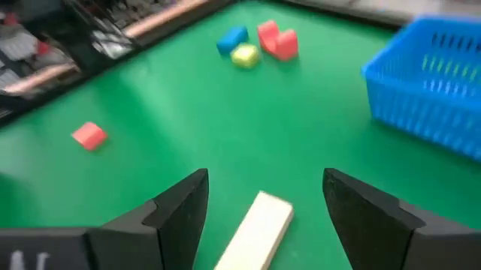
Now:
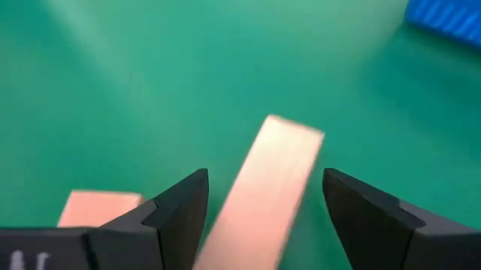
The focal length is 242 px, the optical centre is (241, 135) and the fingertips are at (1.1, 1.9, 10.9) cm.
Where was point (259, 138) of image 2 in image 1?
[253, 205]
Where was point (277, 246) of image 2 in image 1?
out of view
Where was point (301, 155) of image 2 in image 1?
[278, 218]
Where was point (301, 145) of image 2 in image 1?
[278, 211]
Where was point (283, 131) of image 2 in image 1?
[268, 201]
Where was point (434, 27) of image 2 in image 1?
[391, 123]
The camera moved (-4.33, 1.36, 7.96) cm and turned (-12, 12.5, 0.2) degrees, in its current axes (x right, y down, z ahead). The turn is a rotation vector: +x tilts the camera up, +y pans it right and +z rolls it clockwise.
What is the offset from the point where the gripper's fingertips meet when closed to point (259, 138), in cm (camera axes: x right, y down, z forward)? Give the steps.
Same point in image 1: (253, 205)
Lens distortion: small
Without the rotation = (253, 205) rotated by (12, -12.5, -0.2) degrees = (200, 153)
Shift in x = 200 − 259 = -59 px
Pixels from centre = 200 − 241 = -41 px
Depth = (focal length × move right − pixels from centre × move ahead) / shift = (242 × (-4.33) − (-41) × 7.96) / (-59) = (-1047.86 − (-326.36)) / (-59) = -721.5 / (-59) = 12.2 cm
Right of the camera = (x − centre x) × depth / focal length = (259 − 241) × 12.2 / 242 = 0.9 cm
Down from the camera = (y − centre y) × depth / focal length = (138 − 135) × 12.2 / 242 = 0.2 cm
From the fingertips = (right, down, depth) − fingertips = (0.9, 0.2, 12.2) − (1.1, 1.9, 10.9) = (-0.2, -1.7, 1.3) cm
Would closing now pinch that exact spot? no
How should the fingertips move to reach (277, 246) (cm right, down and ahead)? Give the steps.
Same point in image 1: out of view, so can't triangulate
Depth by eye ≈ 9.9 cm
Right of the camera = (x − centre x) × depth / focal length = (277 − 241) × 9.9 / 242 = 1.5 cm
Down from the camera = (y − centre y) × depth / focal length = (246 − 135) × 9.9 / 242 = 4.5 cm
From the fingertips = (right, down, depth) − fingertips = (1.5, 4.5, 9.9) − (1.1, 1.9, 10.9) = (0.4, 2.6, -1.0) cm
Would closing now pinch that exact spot? no
